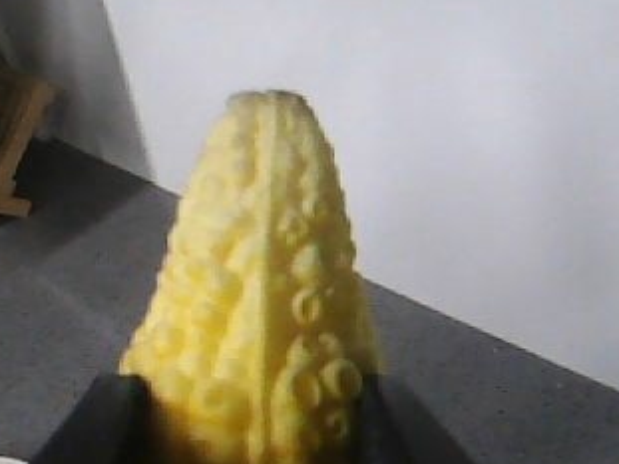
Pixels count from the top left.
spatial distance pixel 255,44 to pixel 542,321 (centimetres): 29.3
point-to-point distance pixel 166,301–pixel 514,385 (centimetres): 60.1
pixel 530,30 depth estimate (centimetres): 55.0
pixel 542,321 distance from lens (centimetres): 68.1
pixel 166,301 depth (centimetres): 11.4
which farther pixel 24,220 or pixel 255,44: pixel 24,220
